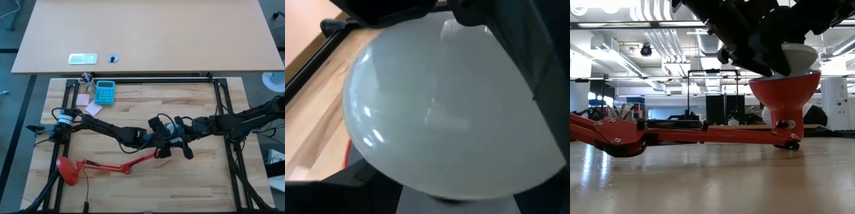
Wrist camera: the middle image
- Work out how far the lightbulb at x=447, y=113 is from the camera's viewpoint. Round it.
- 6 centimetres from the camera.
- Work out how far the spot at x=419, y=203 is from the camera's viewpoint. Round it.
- 21 centimetres from the camera.
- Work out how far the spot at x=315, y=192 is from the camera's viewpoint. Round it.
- 4 centimetres from the camera.
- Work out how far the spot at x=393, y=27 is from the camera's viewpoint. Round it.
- 9 centimetres from the camera.
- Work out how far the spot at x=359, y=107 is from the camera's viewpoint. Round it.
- 7 centimetres from the camera.
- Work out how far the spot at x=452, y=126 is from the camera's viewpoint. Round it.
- 6 centimetres from the camera.
